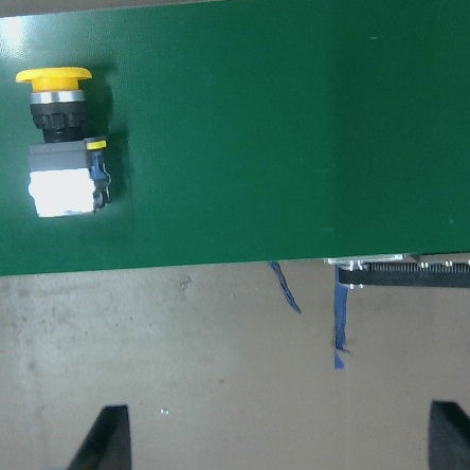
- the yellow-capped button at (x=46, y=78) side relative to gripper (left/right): left
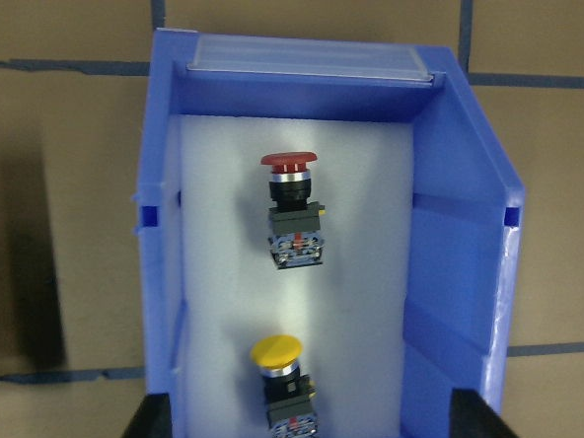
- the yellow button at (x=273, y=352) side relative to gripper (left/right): left
